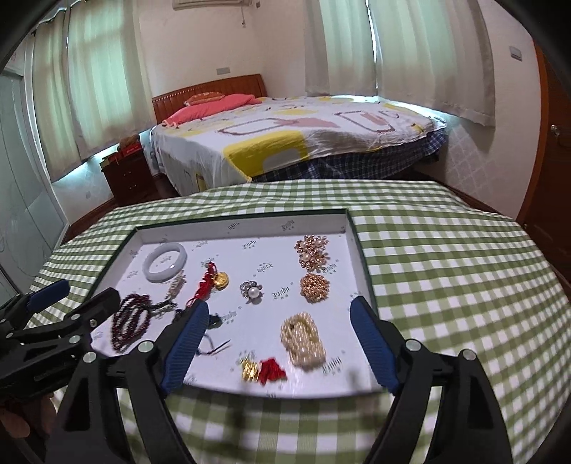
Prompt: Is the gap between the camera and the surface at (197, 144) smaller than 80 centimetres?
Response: Yes.

